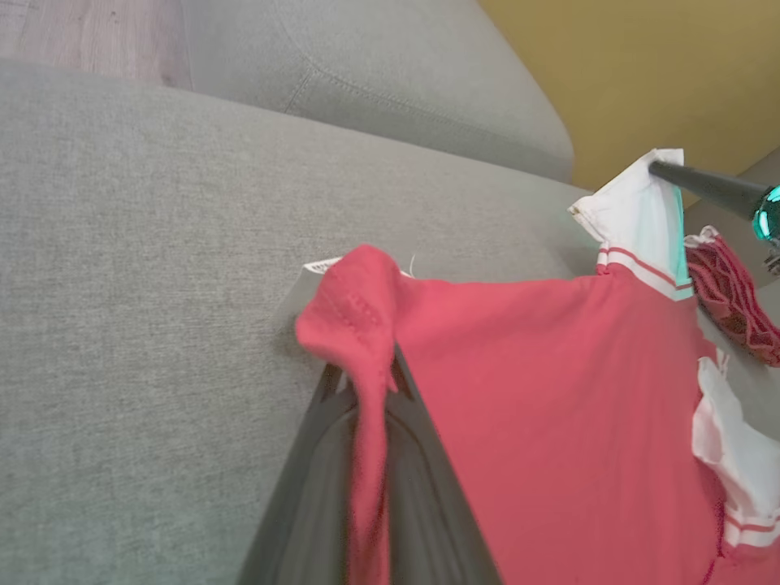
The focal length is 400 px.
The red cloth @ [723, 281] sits 42 cm from the camera.
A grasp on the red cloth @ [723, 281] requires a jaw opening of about 5 cm.
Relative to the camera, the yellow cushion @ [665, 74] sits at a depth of 60 cm.
